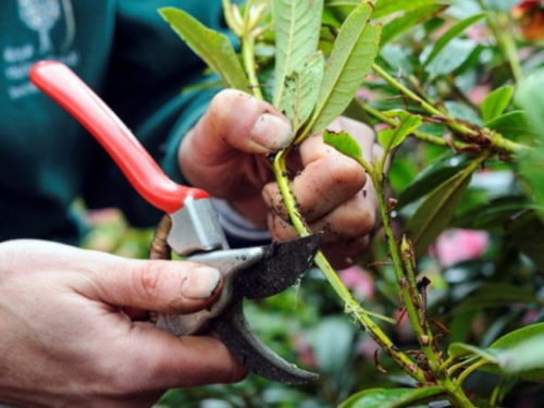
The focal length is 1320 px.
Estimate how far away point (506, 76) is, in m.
0.810
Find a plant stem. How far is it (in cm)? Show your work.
Pixel: (335, 277)
Edge pixels: (272, 167), (420, 382)
Size in pixels = sqrt((420 - 272)^2 + (382 - 167)^2) = 261 px
Physical size: about 11.7 cm
Depth = focal length * physical size / size in pixels = 1320 * 11.7 / 261 = 59.2 cm
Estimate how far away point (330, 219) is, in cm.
69.3
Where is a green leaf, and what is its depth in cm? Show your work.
Pixel: (346, 66)
Edge pixels: (319, 132), (370, 5)
Size in pixels = sqrt((370 - 319)^2 + (132 - 5)^2) = 137 px
Physical size: about 6.3 cm
Depth = focal length * physical size / size in pixels = 1320 * 6.3 / 137 = 60.7 cm
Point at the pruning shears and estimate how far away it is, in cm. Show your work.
Pixel: (192, 233)
Edge pixels: (50, 61), (313, 379)
Size in pixels = sqrt((313 - 50)^2 + (379 - 61)^2) = 413 px
Physical size: about 21.1 cm
Depth = focal length * physical size / size in pixels = 1320 * 21.1 / 413 = 67.4 cm
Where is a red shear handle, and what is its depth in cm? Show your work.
Pixel: (111, 135)
Edge pixels: (39, 63), (181, 207)
Size in pixels = sqrt((181 - 39)^2 + (207 - 63)^2) = 202 px
Physical size: about 11.0 cm
Depth = focal length * physical size / size in pixels = 1320 * 11.0 / 202 = 71.9 cm
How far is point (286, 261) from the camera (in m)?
0.615
